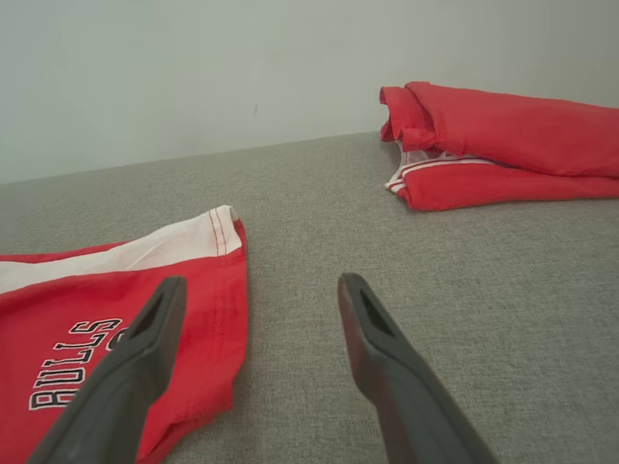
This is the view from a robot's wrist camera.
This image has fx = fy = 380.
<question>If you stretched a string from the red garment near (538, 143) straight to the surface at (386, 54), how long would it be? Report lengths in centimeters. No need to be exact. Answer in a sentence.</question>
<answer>Taking depth into account, the red garment near (538, 143) and the surface at (386, 54) are 28 cm apart.</answer>
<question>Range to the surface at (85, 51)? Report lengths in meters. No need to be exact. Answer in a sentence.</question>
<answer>The surface at (85, 51) appears at a camera distance of 0.48 m.</answer>
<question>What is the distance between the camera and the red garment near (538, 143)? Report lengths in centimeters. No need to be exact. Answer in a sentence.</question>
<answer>From the viewpoint of this photo, the red garment near (538, 143) is 27 cm away.</answer>
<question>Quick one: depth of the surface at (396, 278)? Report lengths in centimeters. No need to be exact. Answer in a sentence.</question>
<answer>The surface at (396, 278) is at a depth of 22 cm.</answer>
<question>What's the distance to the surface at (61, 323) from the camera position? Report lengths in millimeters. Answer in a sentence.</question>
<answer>From where the picture was taken, the surface at (61, 323) is about 189 mm away.</answer>
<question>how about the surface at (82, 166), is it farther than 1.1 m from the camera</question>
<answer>nope</answer>
